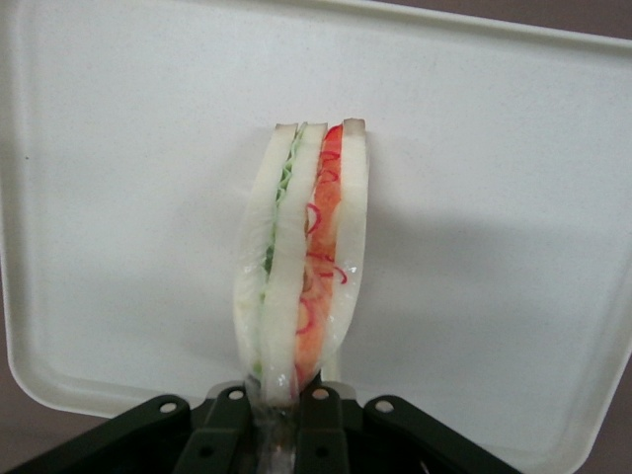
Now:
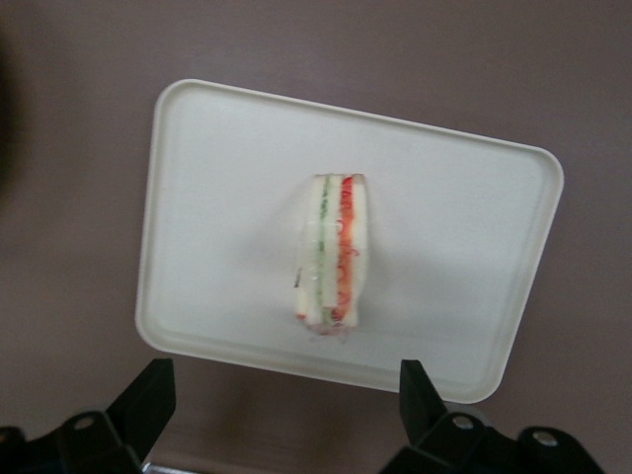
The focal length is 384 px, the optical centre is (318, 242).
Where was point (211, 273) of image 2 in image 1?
[119, 290]
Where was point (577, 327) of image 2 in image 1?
out of view
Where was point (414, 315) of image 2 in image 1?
[445, 350]
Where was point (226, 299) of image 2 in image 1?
[147, 330]
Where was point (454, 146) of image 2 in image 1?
[517, 59]
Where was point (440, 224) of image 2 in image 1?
[490, 201]
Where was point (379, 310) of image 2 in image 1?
[389, 343]
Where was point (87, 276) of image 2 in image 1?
out of view
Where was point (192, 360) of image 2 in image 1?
[107, 419]
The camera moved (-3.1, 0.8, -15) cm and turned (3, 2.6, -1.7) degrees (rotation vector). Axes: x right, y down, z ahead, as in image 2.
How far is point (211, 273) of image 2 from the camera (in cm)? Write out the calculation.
In image 1: (119, 290)
Lens distortion: small
With the camera's turn undone = (119, 290) rotated by (-3, -2.6, 1.7) degrees = (93, 306)
Parallax in x = 93 − 211 = -118 px
Pixels from centre = 93 − 318 = -225 px
Depth = (focal length × move right − pixels from centre × move ahead) / parallax = (384 × (-3.1) − (-225) × (-15)) / (-118) = (-1190.4 − 3375) / (-118) = -4565.4 / (-118) = 38.7 cm
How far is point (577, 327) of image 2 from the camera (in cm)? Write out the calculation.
In image 1: out of view, so can't triangulate
Depth ≈ 39.0 cm
